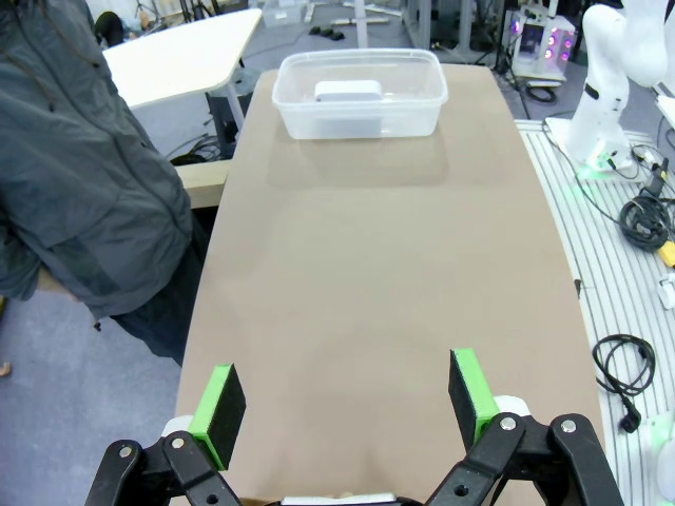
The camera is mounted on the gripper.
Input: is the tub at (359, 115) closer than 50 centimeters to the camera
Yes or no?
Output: No.
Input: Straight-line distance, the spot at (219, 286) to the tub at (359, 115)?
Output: 38.9 centimeters.
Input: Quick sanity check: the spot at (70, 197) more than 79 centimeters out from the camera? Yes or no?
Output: No.
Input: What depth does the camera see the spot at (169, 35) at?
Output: 118.6 centimeters.
